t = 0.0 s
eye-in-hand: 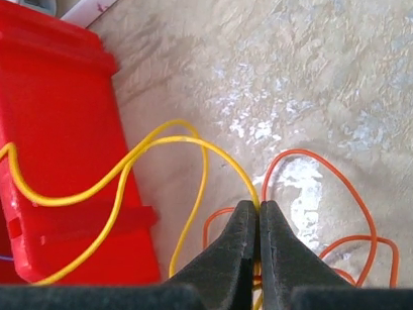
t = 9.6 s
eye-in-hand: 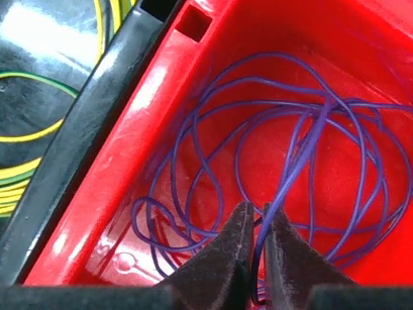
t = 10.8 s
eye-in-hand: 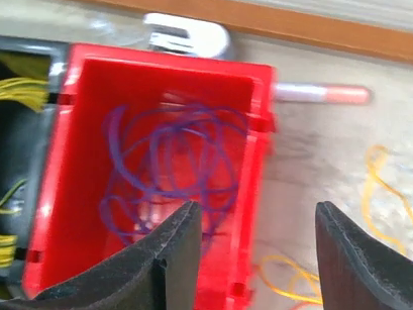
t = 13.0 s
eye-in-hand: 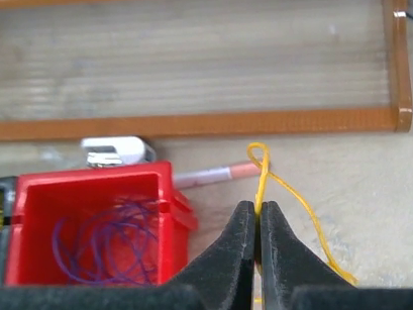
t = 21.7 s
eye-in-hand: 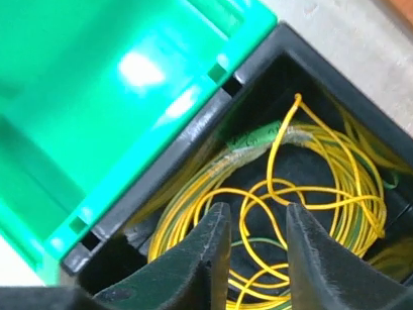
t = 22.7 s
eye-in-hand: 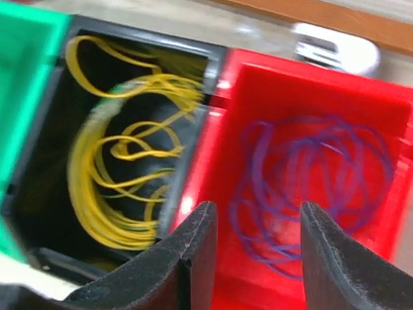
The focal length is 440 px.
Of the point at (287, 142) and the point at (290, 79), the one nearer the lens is the point at (290, 79).
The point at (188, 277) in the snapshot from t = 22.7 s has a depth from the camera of 3 inches.
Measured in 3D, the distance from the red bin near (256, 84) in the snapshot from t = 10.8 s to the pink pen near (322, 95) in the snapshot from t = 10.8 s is 3 inches.
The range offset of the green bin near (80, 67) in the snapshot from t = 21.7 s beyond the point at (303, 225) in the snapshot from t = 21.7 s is 7 inches.
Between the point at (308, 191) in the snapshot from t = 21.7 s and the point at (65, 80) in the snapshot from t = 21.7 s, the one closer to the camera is the point at (308, 191) in the snapshot from t = 21.7 s.
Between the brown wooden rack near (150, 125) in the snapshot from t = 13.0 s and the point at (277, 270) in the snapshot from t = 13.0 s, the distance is 13 inches.
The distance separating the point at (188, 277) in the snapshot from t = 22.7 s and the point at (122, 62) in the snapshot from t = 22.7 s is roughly 11 inches.
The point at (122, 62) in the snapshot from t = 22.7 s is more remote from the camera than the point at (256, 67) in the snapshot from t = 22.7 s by 3 inches.
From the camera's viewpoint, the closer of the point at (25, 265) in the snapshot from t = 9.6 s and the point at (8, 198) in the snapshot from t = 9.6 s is the point at (25, 265) in the snapshot from t = 9.6 s.
